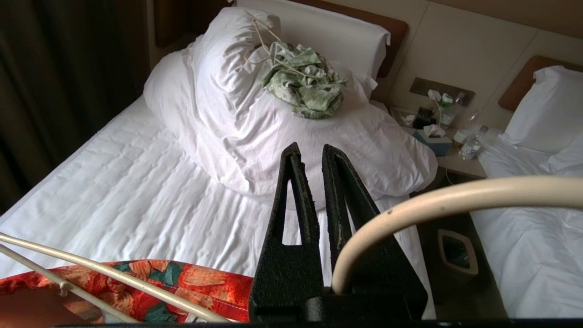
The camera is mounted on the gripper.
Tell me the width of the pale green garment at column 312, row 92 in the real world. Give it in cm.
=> 28.1 centimetres.
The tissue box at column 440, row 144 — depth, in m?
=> 1.464 metres.
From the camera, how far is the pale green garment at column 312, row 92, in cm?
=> 87.0 centimetres.
